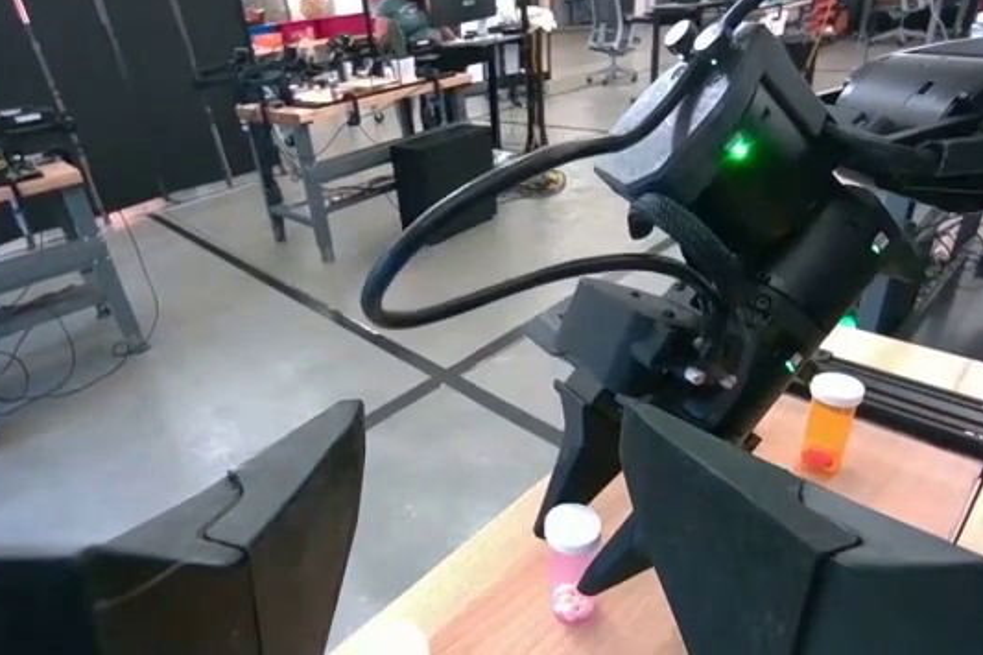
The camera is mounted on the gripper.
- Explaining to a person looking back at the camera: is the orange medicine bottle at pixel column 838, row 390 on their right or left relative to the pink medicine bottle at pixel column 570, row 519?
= left
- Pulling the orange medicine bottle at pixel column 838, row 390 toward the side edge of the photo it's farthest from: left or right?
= left
